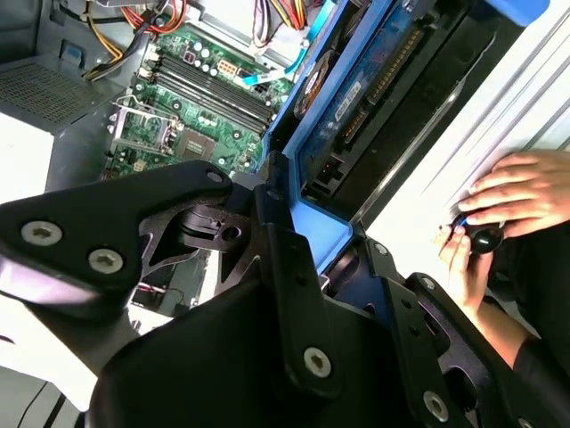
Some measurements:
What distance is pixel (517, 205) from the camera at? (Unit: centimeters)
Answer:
42.8 centimeters
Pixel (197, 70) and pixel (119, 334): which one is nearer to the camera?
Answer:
Pixel (119, 334)
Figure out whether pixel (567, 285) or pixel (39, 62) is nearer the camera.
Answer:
Pixel (39, 62)
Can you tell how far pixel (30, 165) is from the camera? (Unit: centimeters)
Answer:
28.4 centimeters
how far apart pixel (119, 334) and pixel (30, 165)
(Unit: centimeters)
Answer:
28.5 centimeters
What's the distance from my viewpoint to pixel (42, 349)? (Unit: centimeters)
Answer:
6.5 centimeters
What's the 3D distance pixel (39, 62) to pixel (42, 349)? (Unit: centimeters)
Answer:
39.1 centimeters
